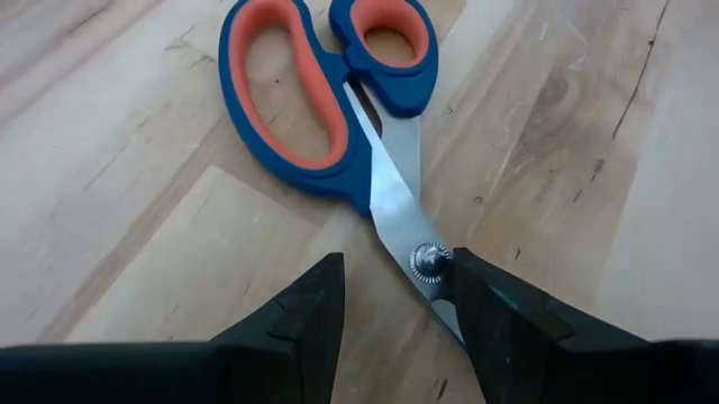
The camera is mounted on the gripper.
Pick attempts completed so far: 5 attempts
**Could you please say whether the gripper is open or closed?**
It is open.

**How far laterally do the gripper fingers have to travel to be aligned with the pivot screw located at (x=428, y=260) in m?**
right 0.005 m

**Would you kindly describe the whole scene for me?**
A pair of scissors with blue and orange handles lies on a light wooden surface with visible grain and knots. Two black gripper fingers reach in from the bottom of the view, and one of them hides part of the blades.

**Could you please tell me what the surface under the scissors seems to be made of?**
Wood

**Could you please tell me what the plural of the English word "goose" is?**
The plural of "goose" is "geese".

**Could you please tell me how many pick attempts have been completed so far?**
So far, 5 attempts have been completed.

